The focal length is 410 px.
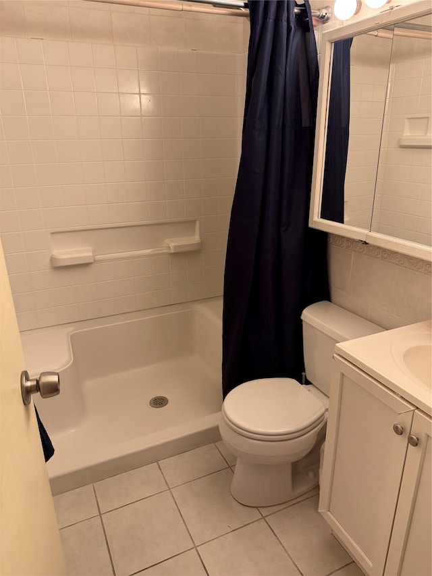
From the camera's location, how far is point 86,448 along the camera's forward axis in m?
1.93

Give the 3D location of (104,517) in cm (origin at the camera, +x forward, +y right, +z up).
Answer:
(161, -44, -90)

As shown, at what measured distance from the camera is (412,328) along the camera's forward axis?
136 centimetres

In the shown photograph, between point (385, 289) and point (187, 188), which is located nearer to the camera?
point (385, 289)

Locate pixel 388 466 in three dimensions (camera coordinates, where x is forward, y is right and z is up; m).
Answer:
(1.11, 0.47, -0.48)

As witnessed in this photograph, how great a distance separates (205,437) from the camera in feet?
6.31

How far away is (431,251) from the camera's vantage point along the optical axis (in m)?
1.27

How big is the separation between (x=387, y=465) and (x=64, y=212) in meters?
1.87

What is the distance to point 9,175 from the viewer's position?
2.02 metres

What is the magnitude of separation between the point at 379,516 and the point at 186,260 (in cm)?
172

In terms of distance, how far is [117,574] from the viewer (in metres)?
1.41

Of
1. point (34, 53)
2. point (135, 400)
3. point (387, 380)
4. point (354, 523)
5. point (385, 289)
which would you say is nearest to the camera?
point (387, 380)

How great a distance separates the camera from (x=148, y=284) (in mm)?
2480

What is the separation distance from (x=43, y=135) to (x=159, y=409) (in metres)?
1.52

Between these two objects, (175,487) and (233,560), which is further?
(175,487)

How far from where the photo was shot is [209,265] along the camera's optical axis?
2613mm

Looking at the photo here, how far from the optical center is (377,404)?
44.3 inches

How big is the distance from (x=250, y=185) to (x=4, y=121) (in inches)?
47.9

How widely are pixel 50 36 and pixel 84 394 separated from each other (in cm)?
181

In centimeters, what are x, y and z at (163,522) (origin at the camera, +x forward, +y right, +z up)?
(158, -20, -91)

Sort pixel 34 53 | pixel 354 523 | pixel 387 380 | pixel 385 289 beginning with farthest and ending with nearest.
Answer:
pixel 34 53 > pixel 385 289 > pixel 354 523 > pixel 387 380

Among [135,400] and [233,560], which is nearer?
[233,560]

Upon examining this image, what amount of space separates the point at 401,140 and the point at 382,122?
0.10m
